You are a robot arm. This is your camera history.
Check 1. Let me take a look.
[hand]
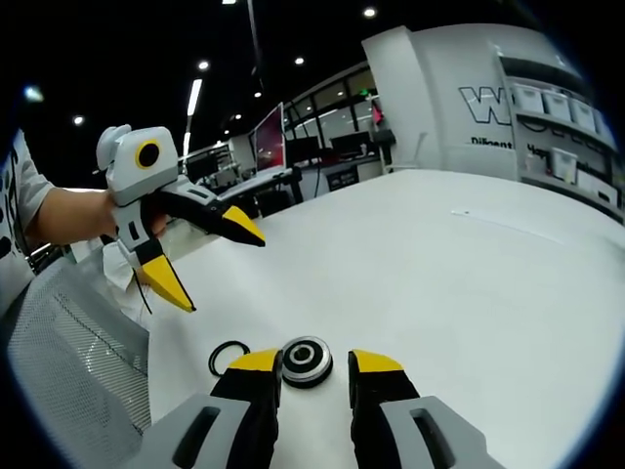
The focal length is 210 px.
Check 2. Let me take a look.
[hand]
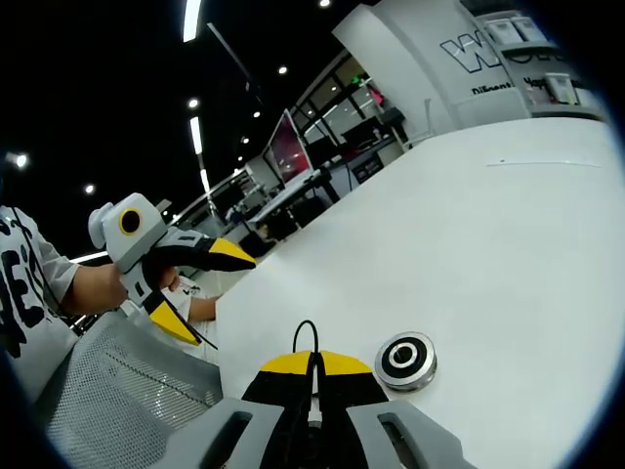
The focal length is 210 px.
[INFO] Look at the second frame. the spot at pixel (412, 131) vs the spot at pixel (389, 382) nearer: The spot at pixel (389, 382)
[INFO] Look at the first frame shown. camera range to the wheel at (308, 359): 13.5 cm
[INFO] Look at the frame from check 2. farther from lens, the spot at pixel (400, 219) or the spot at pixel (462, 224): The spot at pixel (400, 219)
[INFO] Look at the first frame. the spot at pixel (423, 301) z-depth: 18.4 cm
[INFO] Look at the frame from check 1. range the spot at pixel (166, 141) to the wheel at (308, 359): 23.2 cm
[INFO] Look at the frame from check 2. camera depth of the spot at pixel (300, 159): 63.6 cm
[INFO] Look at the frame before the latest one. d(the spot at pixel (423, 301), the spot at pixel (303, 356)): 12.9 cm
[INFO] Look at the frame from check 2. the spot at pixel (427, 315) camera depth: 14.6 cm
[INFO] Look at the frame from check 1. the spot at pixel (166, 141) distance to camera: 14.1 cm
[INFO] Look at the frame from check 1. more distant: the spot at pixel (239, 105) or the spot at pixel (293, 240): The spot at pixel (239, 105)
